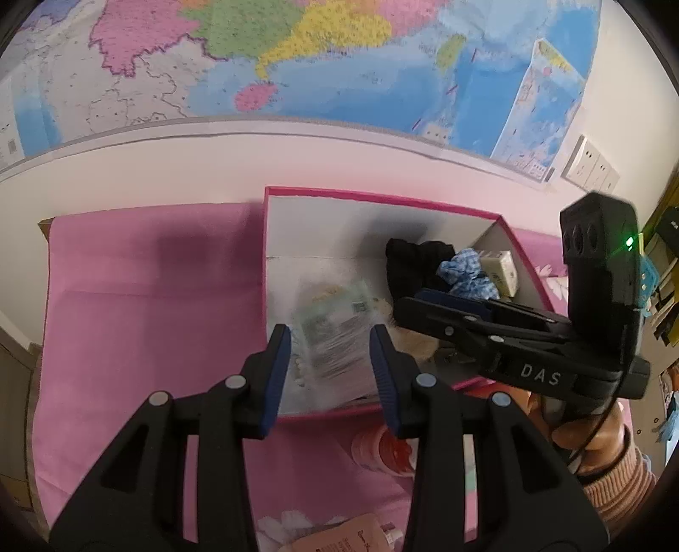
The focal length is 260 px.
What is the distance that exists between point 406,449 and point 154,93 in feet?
1.059

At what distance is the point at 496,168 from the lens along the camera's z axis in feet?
0.886

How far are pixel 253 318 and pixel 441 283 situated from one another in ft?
0.613

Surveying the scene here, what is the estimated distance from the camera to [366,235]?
269 millimetres

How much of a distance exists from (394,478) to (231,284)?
9.86 inches

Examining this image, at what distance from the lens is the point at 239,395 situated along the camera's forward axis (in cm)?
6.9

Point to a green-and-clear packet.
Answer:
(335, 335)

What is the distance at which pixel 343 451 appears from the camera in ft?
0.581

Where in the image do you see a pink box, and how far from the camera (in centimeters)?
[382,197], 23.3 centimeters

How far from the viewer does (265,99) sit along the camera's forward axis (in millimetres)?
191

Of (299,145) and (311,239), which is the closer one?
(299,145)

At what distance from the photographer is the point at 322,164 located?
10.02 inches

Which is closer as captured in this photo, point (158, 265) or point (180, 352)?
point (180, 352)

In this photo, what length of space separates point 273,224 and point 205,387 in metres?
0.161

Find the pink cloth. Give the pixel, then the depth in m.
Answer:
[149, 319], 0.219 m

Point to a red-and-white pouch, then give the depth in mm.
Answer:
(382, 449), 124 mm

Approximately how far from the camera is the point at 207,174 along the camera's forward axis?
0.240 meters

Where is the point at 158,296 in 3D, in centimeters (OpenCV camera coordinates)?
(-18.5, 3.2, 23.8)

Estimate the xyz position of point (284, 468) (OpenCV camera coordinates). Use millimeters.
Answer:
(-35, 160, 160)

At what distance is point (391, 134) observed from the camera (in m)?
0.233

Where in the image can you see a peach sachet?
(352,534)

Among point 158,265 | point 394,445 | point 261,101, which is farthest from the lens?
point 158,265
